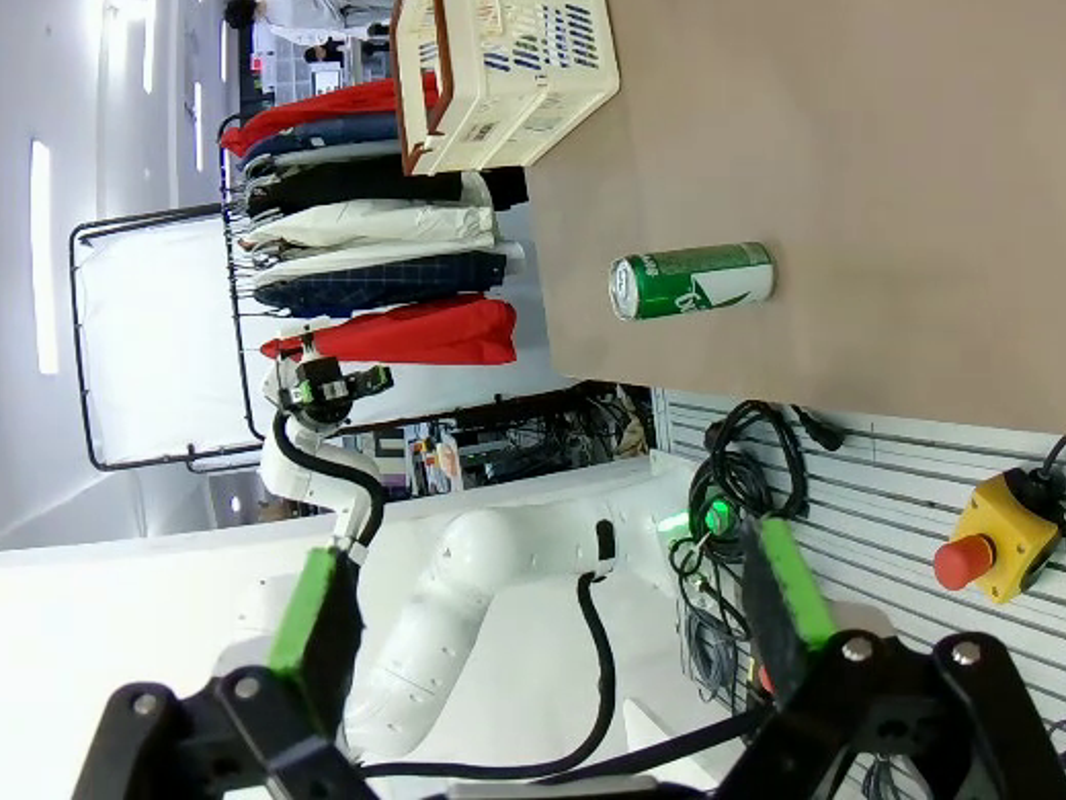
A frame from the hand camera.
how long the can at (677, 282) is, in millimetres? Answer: 139 mm
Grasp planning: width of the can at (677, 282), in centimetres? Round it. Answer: 5 cm
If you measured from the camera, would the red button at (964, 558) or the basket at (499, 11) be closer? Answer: The red button
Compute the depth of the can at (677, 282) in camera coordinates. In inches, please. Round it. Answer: 22 in
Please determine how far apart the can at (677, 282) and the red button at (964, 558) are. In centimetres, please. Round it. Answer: 31 cm
